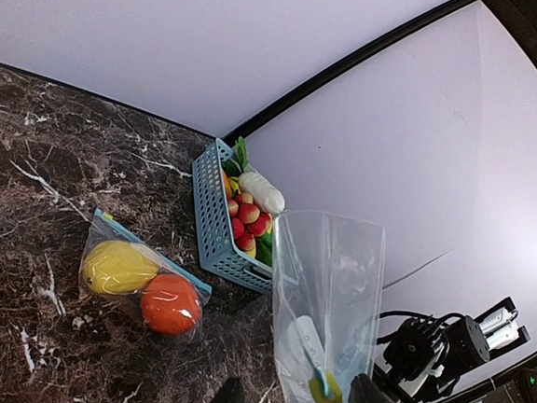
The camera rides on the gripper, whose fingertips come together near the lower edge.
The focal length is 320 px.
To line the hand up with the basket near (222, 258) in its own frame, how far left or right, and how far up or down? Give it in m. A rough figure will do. To center the basket near (222, 258) on the tool axis, the gripper moves 0.11m left and 0.17m down.
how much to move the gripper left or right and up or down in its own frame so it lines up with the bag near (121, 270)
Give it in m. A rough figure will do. Aligning the claw with the bag near (121, 270) in the tool frame takes 0.18m left and 0.08m down.
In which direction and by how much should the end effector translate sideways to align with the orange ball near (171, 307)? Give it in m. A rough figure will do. 0.14m left to line up with the orange ball near (171, 307).
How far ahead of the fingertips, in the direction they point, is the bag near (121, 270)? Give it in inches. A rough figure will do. Around 7in forward.
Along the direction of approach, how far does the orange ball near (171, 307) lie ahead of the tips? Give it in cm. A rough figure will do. Around 20cm to go.
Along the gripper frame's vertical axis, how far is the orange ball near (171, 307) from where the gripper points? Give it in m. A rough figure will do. The up/down move of the end effector in its own frame that lines it up with the orange ball near (171, 307) is 0.13m down.
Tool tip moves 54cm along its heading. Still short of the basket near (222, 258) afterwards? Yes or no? No.
